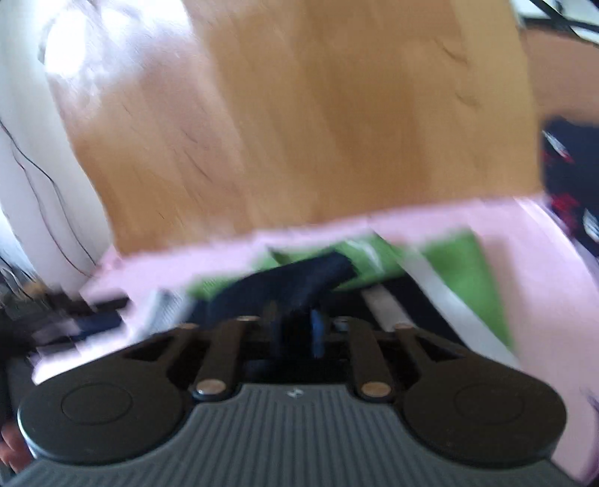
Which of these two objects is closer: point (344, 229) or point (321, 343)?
point (321, 343)

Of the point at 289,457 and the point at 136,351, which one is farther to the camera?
the point at 136,351

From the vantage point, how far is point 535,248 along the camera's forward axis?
22.4 centimetres

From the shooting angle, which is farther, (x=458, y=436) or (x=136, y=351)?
(x=136, y=351)

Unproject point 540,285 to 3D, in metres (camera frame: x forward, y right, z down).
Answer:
(0.193, 0.229, 0.033)

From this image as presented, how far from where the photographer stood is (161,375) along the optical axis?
0.057 m

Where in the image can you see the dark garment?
(565,176)

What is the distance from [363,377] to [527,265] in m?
0.272

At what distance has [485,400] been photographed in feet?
0.151

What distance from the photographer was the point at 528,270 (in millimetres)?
214

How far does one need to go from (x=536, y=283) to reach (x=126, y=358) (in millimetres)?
308

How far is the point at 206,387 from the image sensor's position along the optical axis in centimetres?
5.6

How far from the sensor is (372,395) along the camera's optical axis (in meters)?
0.054

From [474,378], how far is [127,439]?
80mm

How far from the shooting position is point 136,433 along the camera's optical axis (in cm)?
3.9

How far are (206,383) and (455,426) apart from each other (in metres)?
0.056

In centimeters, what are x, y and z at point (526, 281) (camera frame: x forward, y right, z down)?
(20.6, 21.9, 2.9)

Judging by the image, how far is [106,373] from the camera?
0.174 feet
